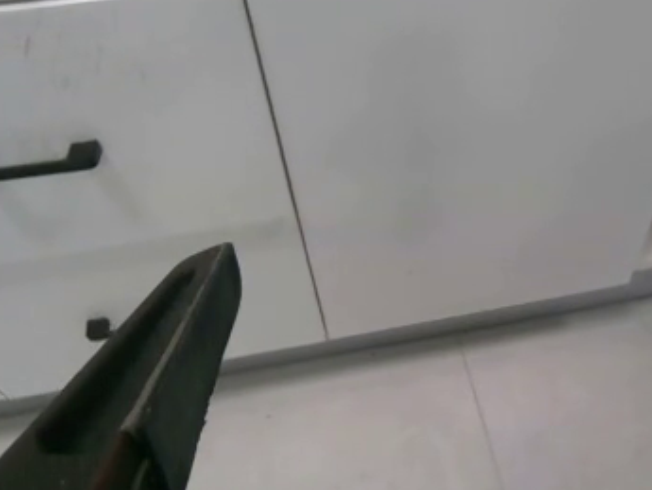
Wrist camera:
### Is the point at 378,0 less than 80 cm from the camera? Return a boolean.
true

